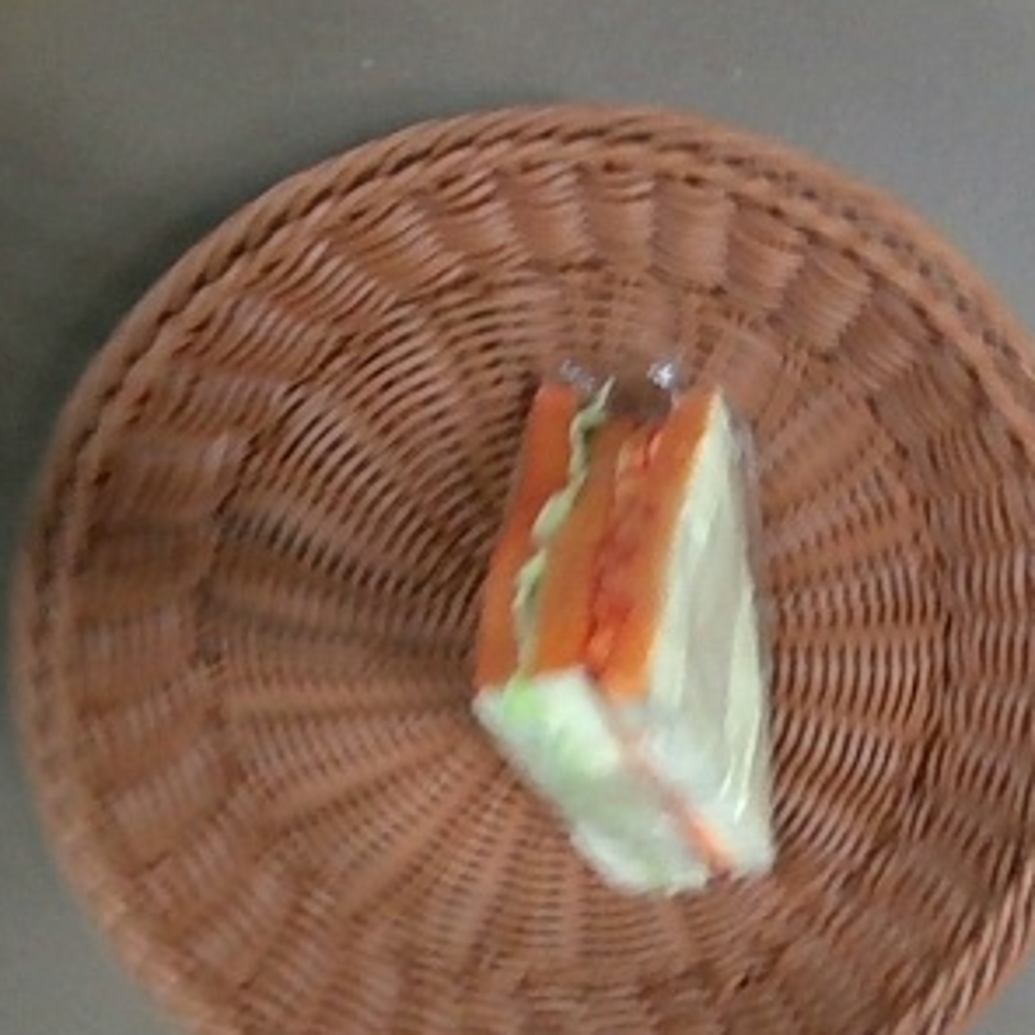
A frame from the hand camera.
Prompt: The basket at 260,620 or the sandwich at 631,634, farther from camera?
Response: the basket

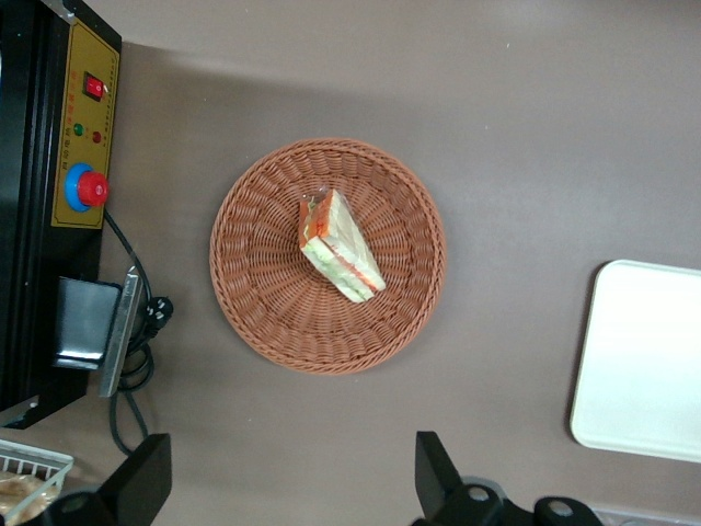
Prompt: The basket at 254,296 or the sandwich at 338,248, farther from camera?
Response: the basket

